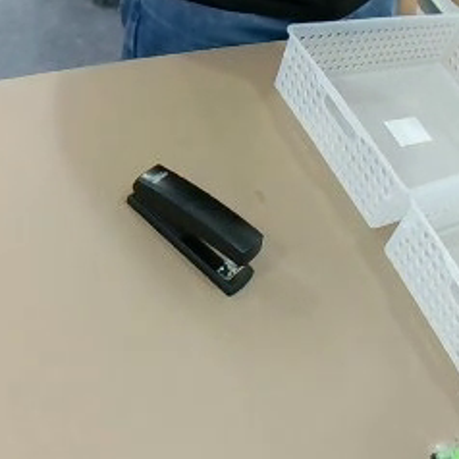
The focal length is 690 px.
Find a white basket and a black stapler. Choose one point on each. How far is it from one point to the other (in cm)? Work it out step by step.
White basket: pixel (409, 103), depth ~ 75.1 cm
Black stapler: pixel (199, 224), depth ~ 53.6 cm
Offset in the image plane ~ 28.5 cm
Depth offset = 75.1 - 53.6 = 21.5 cm
Total distance = sqrt(offset in the image plane**2 + depth offset**2) = sqrt(28.5**2 + 21.5**2) = 35.7 cm
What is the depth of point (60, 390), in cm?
48.1
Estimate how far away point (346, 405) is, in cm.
53.8
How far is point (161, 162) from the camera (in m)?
0.609
